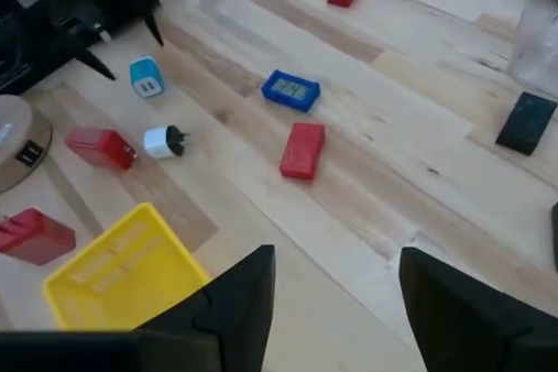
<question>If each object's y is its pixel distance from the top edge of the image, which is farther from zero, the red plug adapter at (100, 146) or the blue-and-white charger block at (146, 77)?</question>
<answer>the red plug adapter</answer>
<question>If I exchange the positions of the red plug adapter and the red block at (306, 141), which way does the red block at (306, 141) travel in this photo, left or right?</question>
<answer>left</answer>
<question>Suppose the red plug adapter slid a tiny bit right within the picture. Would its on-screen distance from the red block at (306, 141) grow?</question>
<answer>no</answer>
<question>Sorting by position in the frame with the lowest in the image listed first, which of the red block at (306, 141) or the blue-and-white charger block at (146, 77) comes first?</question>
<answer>the red block</answer>
